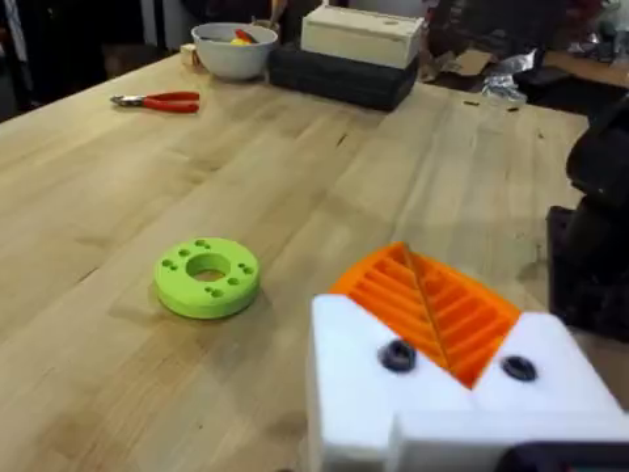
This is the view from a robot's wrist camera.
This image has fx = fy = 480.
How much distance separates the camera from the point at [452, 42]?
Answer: 57.8 inches
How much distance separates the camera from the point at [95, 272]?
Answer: 16.0 inches
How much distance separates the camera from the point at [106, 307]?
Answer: 14.7 inches
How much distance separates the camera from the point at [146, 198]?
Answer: 19.9 inches
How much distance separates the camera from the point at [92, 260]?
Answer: 16.5 inches
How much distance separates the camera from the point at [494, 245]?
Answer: 19.9 inches
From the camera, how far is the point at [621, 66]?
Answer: 54.7 inches
